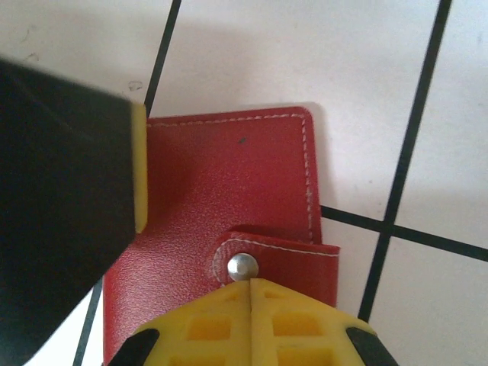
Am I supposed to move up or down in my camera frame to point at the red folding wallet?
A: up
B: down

A

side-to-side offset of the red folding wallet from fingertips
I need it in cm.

0.6 cm to the left

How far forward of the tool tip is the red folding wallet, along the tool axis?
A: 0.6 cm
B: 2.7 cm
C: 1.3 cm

B

